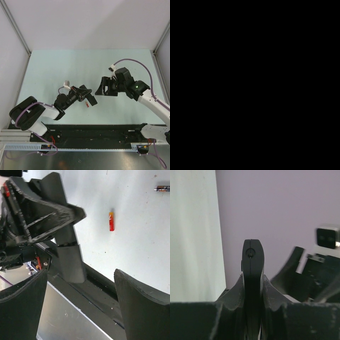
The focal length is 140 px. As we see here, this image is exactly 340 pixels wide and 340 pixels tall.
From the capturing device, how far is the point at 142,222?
11.50 inches

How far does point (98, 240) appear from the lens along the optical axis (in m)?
0.368

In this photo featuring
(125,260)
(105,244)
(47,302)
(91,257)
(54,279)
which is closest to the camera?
(125,260)

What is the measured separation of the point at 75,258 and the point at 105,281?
21.4 centimetres

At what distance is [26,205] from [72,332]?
478mm

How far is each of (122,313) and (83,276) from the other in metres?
0.088

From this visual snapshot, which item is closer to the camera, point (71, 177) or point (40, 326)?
point (71, 177)

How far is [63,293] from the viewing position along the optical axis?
49.6 centimetres

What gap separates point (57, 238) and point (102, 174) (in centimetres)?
21.3

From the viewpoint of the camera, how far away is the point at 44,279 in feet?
0.450

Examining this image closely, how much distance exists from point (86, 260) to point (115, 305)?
145 millimetres

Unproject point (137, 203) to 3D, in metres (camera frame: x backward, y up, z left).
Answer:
(-0.290, 0.106, -0.107)

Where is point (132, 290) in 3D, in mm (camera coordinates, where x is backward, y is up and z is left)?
(-97, -24, -32)

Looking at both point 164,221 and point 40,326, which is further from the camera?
point 40,326

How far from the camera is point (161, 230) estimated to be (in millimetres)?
275

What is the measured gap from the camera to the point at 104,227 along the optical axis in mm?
348

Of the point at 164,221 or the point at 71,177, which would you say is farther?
the point at 71,177

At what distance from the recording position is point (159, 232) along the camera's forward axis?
0.910 feet

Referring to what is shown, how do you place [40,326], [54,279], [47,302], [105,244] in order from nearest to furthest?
[105,244], [54,279], [47,302], [40,326]

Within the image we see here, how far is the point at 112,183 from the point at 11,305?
0.318 m

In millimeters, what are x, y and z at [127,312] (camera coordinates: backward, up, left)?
(-108, -44, -32)

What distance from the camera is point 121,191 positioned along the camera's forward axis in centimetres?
30.4

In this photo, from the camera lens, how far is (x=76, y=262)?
196 millimetres
